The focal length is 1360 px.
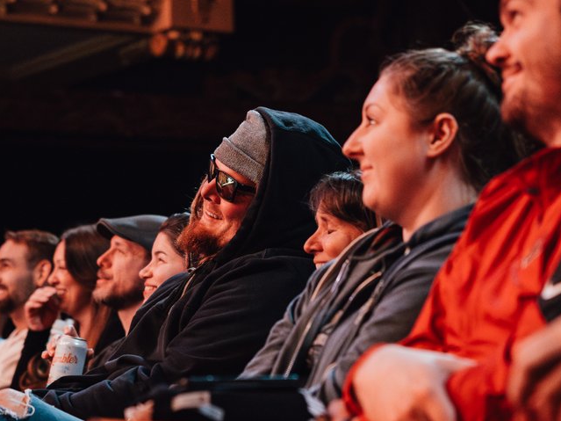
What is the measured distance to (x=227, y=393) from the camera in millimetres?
1914

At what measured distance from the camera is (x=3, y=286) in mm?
5015

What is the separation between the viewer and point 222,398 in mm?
1891

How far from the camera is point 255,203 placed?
3.29 metres

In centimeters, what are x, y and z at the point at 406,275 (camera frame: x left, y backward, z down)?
(-21, -227, 11)

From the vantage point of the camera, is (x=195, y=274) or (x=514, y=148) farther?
(x=195, y=274)

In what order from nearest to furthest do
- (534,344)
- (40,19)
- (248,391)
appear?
(534,344)
(248,391)
(40,19)

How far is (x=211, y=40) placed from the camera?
20.4ft

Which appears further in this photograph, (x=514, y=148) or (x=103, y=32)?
(x=103, y=32)

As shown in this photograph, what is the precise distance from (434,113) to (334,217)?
790 millimetres

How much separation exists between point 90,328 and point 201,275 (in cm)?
124

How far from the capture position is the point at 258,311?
3106mm

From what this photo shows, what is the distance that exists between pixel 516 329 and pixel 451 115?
2.18ft

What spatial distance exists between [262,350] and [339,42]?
5.48 meters

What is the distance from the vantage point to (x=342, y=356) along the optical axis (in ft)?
7.41

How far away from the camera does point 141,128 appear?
7.54 meters

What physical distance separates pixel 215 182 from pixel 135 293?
0.91 meters

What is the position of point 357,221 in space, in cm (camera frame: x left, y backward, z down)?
(-18, -311, 2)

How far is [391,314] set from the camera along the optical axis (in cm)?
222

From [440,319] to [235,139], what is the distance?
146 cm

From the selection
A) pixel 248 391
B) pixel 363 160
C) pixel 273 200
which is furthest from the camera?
pixel 273 200

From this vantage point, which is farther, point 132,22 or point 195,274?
point 132,22

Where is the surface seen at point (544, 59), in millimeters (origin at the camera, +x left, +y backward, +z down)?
(-379, -1960, -217)
